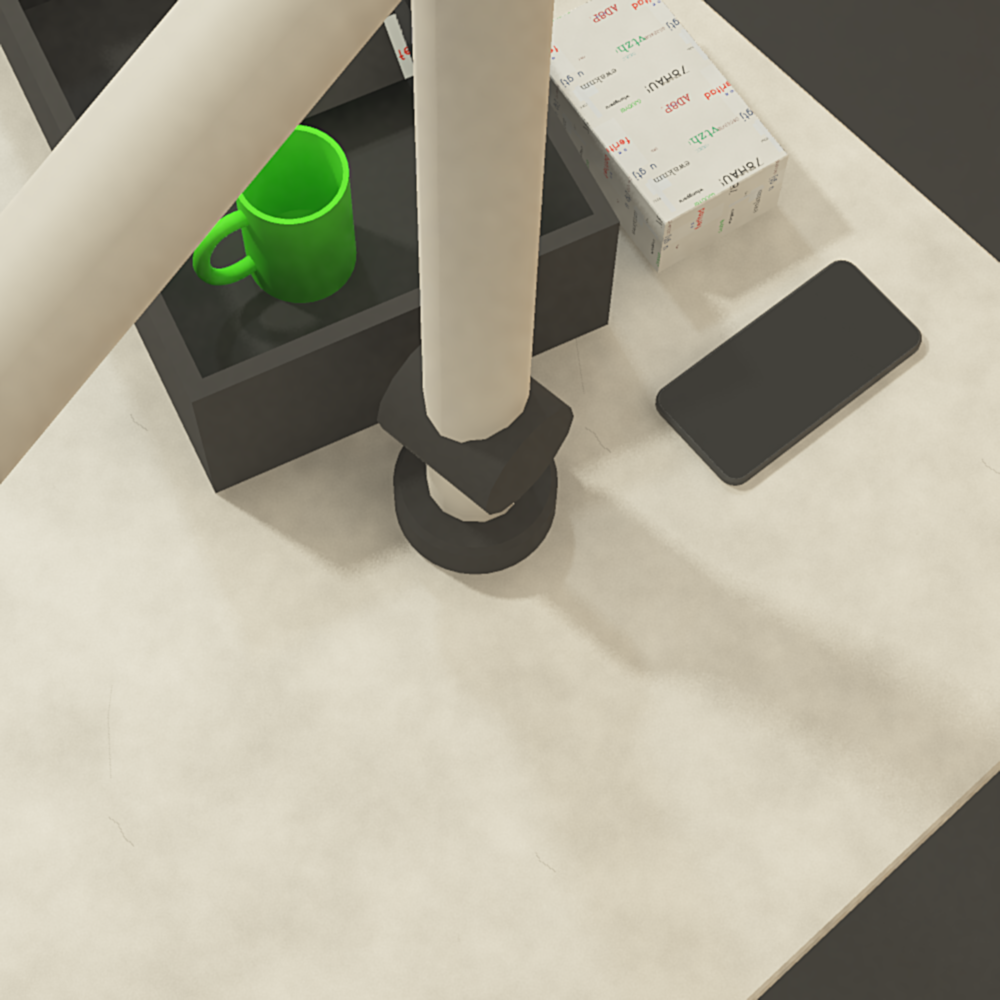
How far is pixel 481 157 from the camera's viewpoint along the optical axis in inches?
36.06

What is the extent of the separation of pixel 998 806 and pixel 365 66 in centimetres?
115.1

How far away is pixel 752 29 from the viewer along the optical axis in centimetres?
256.4

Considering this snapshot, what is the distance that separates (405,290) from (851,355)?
274 millimetres

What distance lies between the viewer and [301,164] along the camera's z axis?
4.345ft

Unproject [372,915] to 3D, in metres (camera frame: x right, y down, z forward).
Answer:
(-0.069, 0.225, 1.199)

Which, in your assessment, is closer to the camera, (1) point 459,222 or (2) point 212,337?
(1) point 459,222

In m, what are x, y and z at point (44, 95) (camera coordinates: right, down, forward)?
(-0.262, -0.232, 1.269)

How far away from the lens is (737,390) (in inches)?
52.04

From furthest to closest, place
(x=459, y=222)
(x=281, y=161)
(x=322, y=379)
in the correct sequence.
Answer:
(x=281, y=161), (x=322, y=379), (x=459, y=222)

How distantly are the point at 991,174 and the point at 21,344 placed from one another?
194.4 centimetres

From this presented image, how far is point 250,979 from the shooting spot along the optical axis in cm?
118.4

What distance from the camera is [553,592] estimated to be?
4.188ft

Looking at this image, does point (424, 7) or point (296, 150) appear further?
point (296, 150)

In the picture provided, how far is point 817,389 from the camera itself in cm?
132.3

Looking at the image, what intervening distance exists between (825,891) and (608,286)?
1.217ft

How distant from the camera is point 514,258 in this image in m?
0.999
